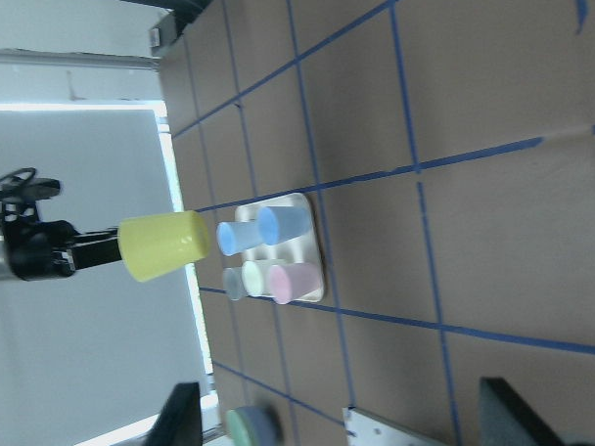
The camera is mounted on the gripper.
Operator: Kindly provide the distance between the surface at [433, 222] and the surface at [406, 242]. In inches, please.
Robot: 2.4
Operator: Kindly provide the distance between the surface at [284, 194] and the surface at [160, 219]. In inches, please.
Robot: 14.9
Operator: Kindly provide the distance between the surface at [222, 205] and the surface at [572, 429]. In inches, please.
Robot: 36.0
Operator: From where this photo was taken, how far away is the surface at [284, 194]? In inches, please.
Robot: 37.8
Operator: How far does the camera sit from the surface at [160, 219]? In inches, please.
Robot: 24.5
